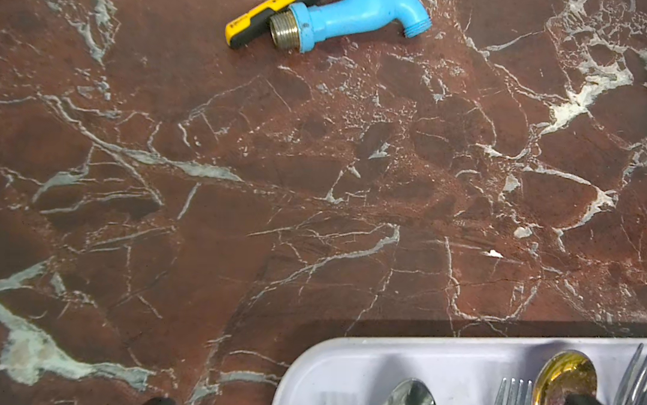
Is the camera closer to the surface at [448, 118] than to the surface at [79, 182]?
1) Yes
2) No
2)
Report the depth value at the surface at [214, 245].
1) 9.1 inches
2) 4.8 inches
1)
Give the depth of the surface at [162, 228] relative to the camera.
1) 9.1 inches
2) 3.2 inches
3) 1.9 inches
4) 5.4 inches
1)
